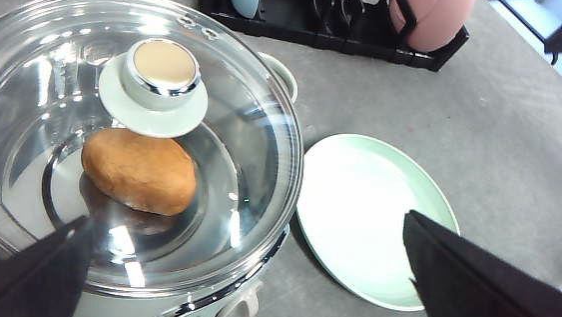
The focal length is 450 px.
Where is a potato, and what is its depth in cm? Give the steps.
Position in the image: (146, 171)
Opposite edges: (82, 158), (194, 183)
Apparent size = √((194 − 82)² + (183 − 158)²) = 115 px
Physical size ≈ 8.8 cm
Depth = focal length × physical size ÷ apparent size = 450 × 8.8 ÷ 115 = 34.4 cm
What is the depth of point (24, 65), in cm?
33.5
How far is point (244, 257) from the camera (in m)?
0.295
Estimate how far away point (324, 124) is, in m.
0.592
